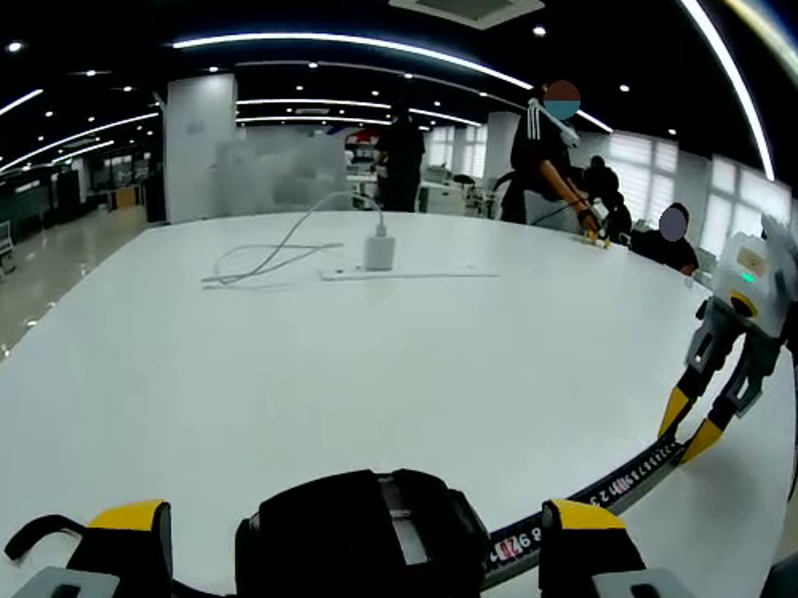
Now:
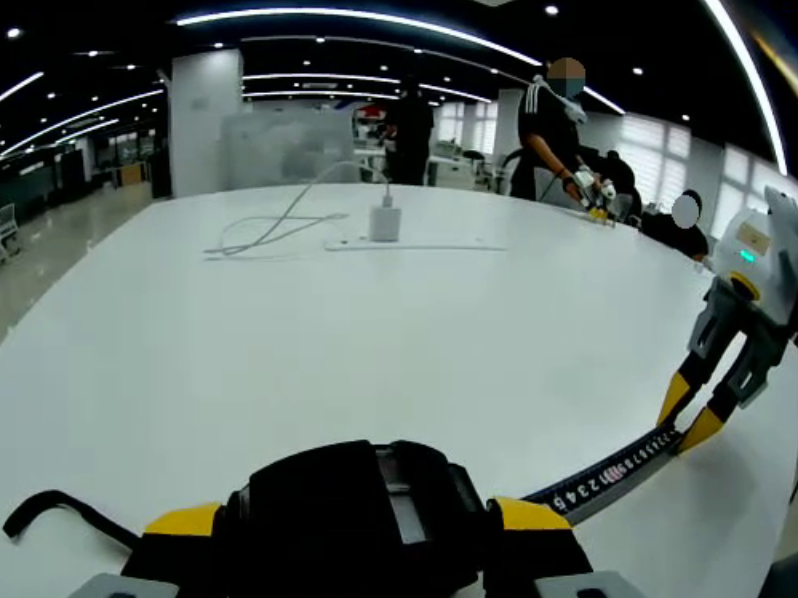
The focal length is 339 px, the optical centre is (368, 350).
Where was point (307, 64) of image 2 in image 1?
[300, 90]
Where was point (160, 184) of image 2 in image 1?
[154, 208]
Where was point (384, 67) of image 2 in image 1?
[375, 93]
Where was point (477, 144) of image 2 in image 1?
[467, 168]
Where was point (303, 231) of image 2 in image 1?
[299, 260]
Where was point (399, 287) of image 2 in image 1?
[395, 315]
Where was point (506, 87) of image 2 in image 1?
[495, 110]
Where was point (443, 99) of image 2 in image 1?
[434, 124]
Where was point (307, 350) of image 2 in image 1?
[307, 381]
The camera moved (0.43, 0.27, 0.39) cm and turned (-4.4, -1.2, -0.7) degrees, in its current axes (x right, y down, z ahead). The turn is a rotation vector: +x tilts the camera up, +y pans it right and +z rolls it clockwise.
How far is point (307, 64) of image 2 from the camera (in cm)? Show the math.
Same point in image 1: (300, 90)
Lens distortion: too large to triangulate
Depth ≈ 414.0 cm
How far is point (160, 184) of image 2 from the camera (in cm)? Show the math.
Same point in image 1: (154, 208)
Lens distortion: too large to triangulate
Depth ≈ 346.7 cm
